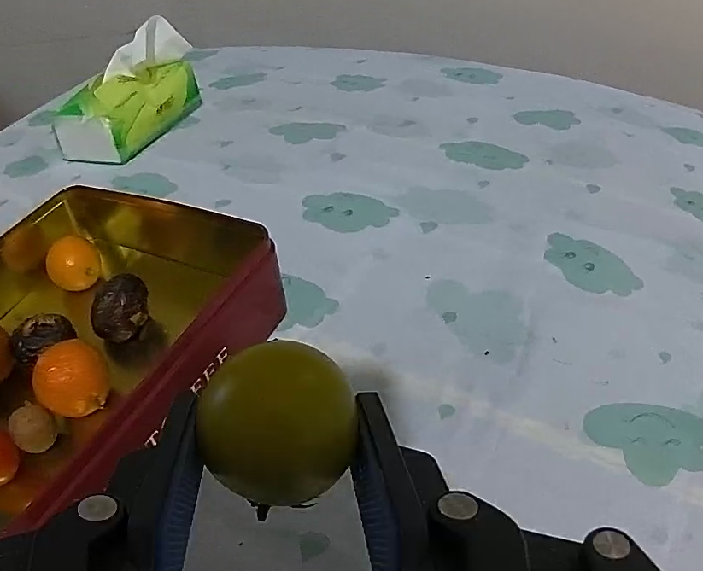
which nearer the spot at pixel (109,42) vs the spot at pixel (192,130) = The spot at pixel (192,130)
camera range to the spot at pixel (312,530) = 19.4 cm
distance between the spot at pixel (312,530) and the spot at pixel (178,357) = 9.0 cm
